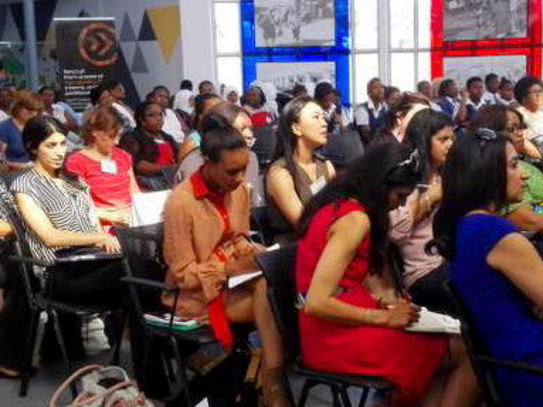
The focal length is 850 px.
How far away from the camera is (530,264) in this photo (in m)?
2.09

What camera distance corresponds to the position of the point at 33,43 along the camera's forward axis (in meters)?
11.2

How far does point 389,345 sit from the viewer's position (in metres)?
2.52

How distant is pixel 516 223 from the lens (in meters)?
3.58

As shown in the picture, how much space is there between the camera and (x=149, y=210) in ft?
13.1

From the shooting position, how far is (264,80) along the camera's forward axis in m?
15.0

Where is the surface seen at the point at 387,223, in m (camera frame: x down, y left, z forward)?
(0.06, -0.36, 2.64)

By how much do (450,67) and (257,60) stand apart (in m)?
3.43

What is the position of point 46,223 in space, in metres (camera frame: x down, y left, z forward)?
(0.09, 0.97, 3.70)

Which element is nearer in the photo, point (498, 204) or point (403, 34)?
point (498, 204)

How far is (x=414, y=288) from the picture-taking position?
129 inches

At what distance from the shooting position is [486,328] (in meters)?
2.18

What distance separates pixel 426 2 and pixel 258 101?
466 cm

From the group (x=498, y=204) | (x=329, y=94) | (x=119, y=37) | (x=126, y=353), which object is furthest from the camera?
(x=119, y=37)

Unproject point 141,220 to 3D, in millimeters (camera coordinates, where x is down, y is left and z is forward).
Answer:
(79, 606, 3979)

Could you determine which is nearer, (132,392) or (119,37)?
(132,392)

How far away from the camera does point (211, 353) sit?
10.6ft

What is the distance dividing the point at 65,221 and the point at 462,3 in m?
10.9

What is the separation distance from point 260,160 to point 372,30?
8.59 metres

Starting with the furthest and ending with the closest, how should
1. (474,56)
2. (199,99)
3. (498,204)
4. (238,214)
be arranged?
(474,56), (199,99), (238,214), (498,204)

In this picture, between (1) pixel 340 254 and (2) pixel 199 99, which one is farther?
(2) pixel 199 99

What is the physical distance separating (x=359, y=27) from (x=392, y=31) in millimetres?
572

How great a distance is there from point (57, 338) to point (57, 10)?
15.0 meters
